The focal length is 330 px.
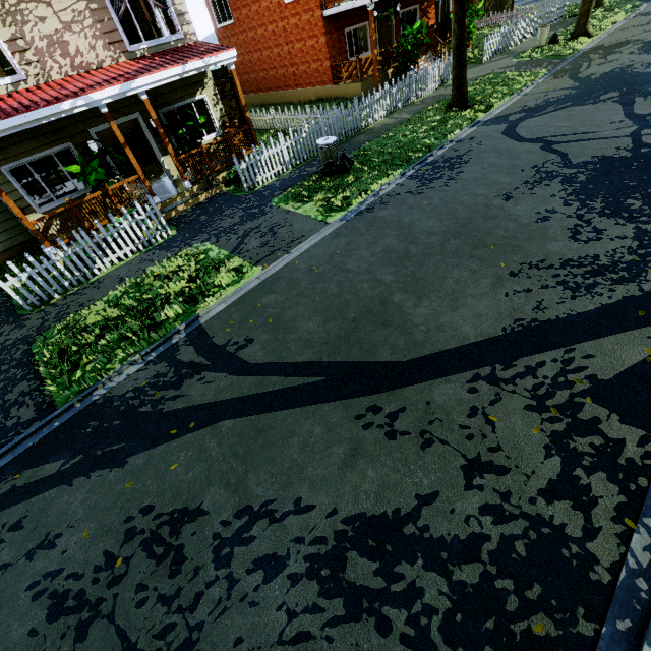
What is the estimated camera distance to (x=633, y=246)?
5.47 m

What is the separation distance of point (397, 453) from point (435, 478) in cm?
49

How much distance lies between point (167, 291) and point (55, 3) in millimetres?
8898

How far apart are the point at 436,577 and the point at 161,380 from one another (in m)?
4.81

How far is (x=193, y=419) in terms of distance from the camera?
190 inches

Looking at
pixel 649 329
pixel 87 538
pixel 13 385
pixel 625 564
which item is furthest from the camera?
pixel 13 385

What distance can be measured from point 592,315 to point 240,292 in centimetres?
616

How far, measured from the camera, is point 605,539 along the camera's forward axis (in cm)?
292

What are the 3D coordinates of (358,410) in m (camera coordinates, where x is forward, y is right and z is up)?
(4.34, 0.44, -1.13)

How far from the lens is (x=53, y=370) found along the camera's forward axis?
627 centimetres

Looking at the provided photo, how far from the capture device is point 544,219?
21.5 ft

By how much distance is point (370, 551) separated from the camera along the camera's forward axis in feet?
10.5

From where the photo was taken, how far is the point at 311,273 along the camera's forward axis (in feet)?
22.8

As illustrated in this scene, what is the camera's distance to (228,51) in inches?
409

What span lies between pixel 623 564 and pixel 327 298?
4.96m

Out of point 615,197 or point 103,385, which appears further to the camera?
point 615,197

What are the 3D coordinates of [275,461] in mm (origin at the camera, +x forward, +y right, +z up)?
(4074, -630, -1700)

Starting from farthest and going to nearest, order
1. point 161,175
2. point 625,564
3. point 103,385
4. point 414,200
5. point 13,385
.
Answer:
point 161,175, point 414,200, point 13,385, point 103,385, point 625,564

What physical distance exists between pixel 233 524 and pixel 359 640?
64.9 inches

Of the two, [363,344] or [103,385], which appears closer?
[363,344]

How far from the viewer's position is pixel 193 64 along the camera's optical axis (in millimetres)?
9875

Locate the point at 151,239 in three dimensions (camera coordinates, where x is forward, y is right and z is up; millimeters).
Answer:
(9438, -5058, 2492)

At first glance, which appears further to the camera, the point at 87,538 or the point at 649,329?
the point at 649,329
